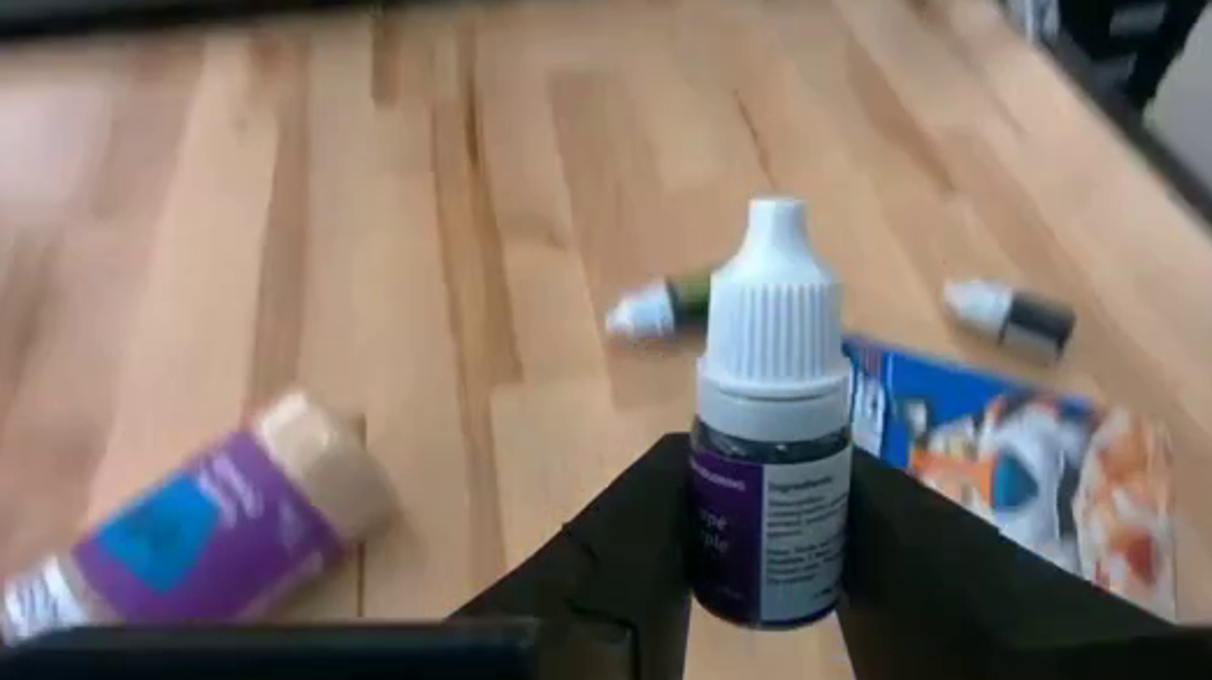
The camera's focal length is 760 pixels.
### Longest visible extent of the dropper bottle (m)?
0.048 m

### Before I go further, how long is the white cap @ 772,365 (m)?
0.026 m

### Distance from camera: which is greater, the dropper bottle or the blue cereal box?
The blue cereal box

